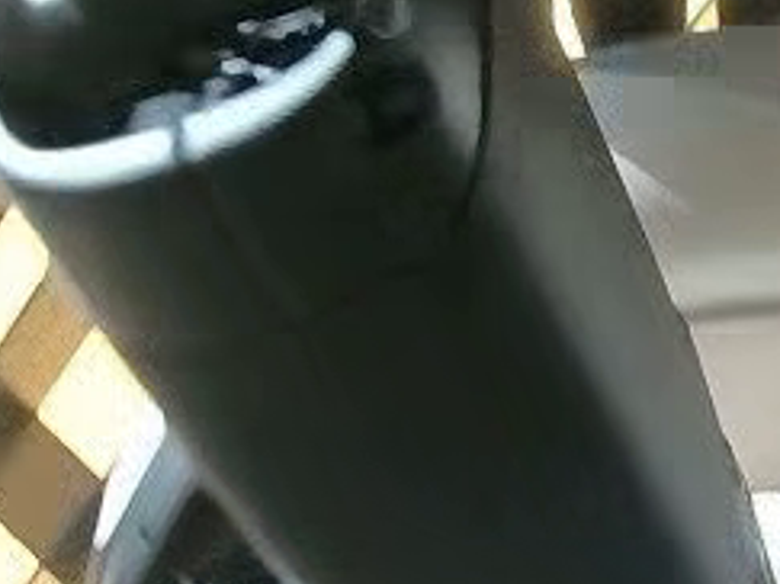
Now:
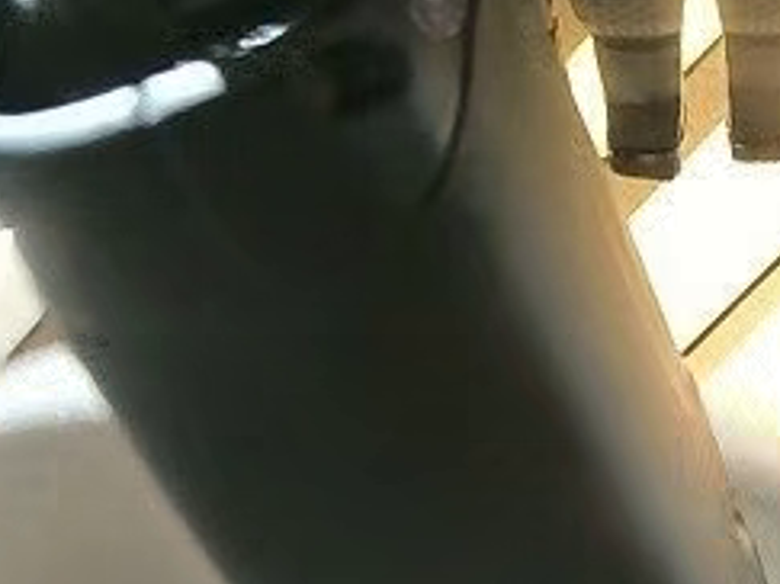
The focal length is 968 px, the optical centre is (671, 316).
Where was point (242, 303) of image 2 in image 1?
on the gripper
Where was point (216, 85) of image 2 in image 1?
moved
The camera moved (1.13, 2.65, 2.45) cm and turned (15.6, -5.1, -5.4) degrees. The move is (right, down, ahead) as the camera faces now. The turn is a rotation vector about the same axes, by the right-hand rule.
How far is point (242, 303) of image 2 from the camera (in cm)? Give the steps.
Match in image 1: it moves with the camera, so can't triangulate
Estimated depth ~ 5.7 cm
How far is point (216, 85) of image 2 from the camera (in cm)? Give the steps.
Match in image 1: it moved, so can't triangulate
Estimated depth ~ 5.2 cm
